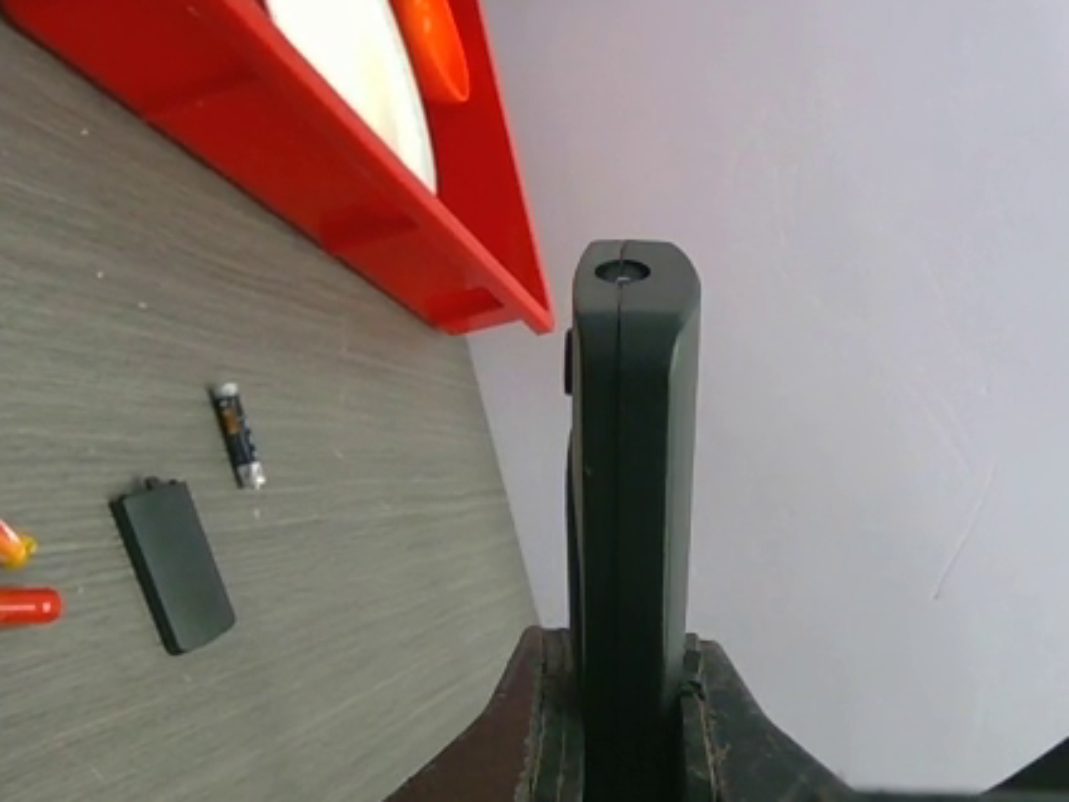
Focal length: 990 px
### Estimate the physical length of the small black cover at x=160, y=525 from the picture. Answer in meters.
Maybe 0.058 m.

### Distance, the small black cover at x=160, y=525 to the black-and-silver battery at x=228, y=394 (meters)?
That's roughly 0.080 m.

